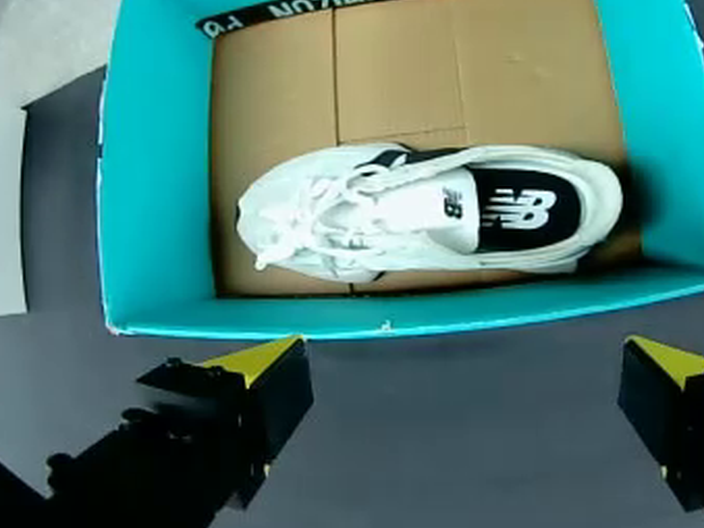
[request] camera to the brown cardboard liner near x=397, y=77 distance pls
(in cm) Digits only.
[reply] 36.4
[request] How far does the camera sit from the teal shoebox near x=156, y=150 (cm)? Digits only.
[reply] 33.6
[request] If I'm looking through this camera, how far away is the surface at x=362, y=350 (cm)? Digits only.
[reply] 38.7
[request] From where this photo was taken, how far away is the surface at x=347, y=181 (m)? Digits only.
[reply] 0.292
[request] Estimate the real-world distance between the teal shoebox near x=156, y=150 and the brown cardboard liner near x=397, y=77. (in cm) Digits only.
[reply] 22.3
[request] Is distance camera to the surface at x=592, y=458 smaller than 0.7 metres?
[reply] Yep.
